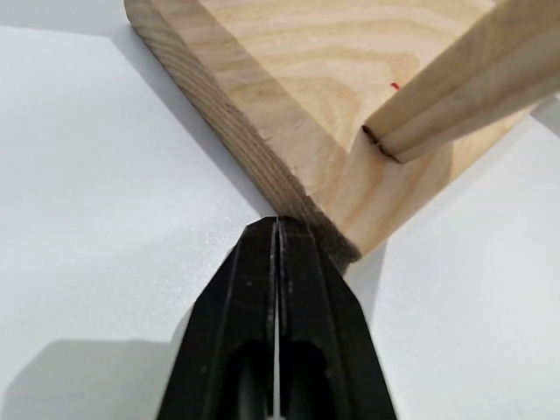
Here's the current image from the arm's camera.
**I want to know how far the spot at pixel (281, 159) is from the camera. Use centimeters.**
8.7 centimeters

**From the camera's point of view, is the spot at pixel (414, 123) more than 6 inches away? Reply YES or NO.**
NO

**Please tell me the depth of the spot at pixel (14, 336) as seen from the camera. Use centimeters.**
7.4 centimeters

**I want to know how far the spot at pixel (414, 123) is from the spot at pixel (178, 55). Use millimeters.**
100 millimeters

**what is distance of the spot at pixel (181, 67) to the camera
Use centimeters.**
11.8 centimeters

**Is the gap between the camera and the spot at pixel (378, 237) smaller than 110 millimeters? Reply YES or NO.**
YES

